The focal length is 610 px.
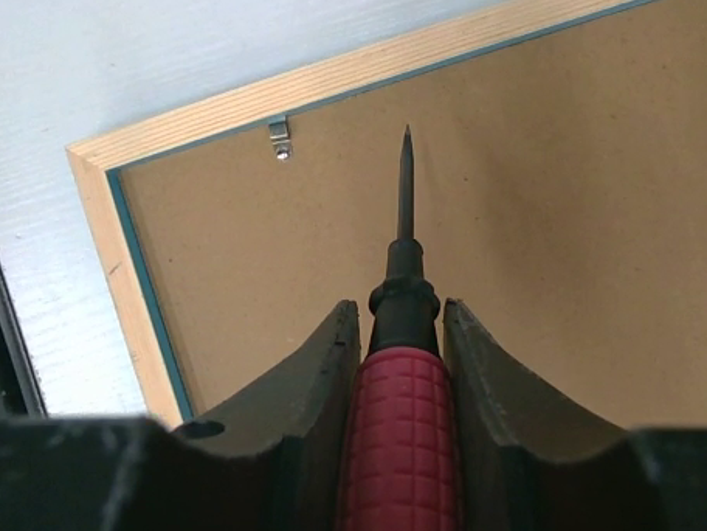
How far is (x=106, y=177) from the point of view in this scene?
26.4cm

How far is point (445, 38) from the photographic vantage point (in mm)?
234

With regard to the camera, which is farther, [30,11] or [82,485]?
[30,11]

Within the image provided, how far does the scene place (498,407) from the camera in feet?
0.276

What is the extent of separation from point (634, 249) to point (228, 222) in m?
0.171

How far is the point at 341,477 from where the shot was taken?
0.345 feet

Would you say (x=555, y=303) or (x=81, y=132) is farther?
(x=81, y=132)

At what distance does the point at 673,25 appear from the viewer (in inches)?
8.87

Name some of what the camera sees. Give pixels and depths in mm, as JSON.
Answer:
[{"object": "backing board", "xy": [608, 224], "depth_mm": 237}, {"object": "metal clip", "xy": [278, 138], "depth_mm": 257}, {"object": "red-handled screwdriver", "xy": [403, 472], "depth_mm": 99}]

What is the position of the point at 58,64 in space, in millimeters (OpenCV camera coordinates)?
(-133, -91, 283)

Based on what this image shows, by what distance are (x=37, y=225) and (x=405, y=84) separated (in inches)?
7.17

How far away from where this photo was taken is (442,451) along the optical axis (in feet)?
0.346

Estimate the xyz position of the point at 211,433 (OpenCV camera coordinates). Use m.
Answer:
(-0.017, 0.020, 0.076)

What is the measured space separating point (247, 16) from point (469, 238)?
13.6cm

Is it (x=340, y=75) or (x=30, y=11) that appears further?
(x=30, y=11)

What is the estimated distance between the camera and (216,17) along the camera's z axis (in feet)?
0.876

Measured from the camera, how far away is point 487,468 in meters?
0.074

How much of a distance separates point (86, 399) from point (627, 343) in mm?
246
